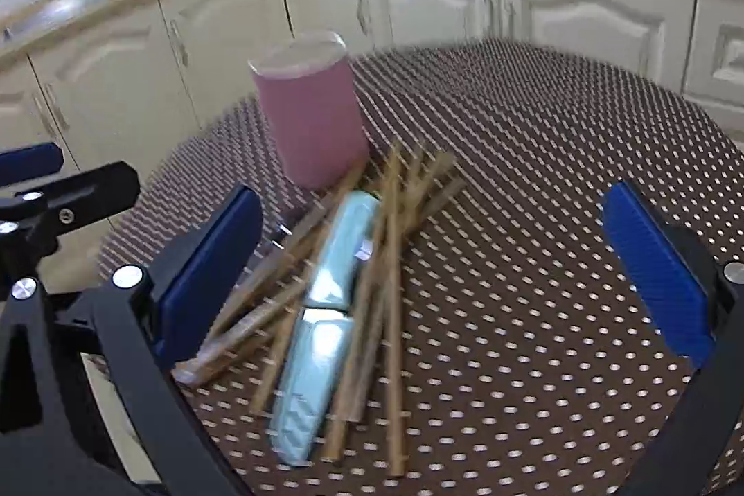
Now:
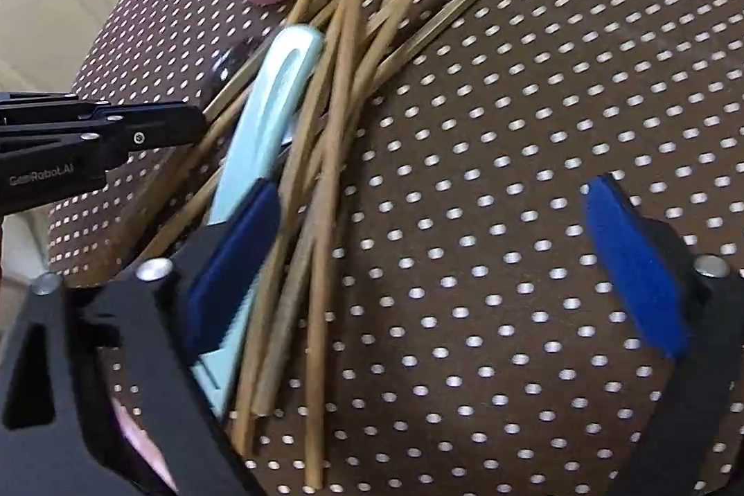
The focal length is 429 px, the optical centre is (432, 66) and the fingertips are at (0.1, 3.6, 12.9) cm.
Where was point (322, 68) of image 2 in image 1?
[379, 216]
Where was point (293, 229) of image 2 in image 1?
[369, 310]
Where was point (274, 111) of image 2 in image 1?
[353, 239]
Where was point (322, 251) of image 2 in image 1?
[394, 326]
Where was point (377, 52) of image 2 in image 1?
[409, 215]
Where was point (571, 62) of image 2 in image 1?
[536, 224]
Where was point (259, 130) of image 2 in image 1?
[344, 250]
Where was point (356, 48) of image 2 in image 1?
[398, 206]
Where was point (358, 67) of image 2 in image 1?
[401, 217]
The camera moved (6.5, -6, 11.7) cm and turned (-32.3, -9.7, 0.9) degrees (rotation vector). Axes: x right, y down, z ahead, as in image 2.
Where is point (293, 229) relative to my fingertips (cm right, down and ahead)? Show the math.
Same point in image 1: (369, 310)
Lens distortion: too large to triangulate
Depth ≈ 16.5 cm
Right of the camera ≈ -5.9 cm
Down from the camera ≈ 6.9 cm
From the fingertips = (right, down, depth) − fingertips = (-5.9, 6.9, 16.5) − (0.1, 3.6, 12.9) = (-6.0, 3.3, 3.6) cm
Between the fingers? no
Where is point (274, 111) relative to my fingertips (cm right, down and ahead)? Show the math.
Same point in image 1: (353, 239)
Lens distortion: small
With the camera's turn undone = (353, 239) rotated by (32.3, 9.7, -0.9) degrees = (431, -13)
Disparity in x = 431 − 274 = 157 px
Pixels from centre = 431 − 432 = -1 px
Depth = (focal length × move right − pixels from centre × move ahead) ÷ disparity = (429 × 6.5 − (-1) × 11.7) ÷ 157 = (2788.5 − (-11.7)) ÷ 157 = 2800.2 ÷ 157 = 17.8 cm
Right of the camera ≈ -6.9 cm
Down from the camera ≈ 2.0 cm
From the fingertips = (right, down, depth) − fingertips = (-6.9, 2.0, 17.8) − (0.1, 3.6, 12.9) = (-7.0, -1.6, 4.9) cm
Between the fingers? no
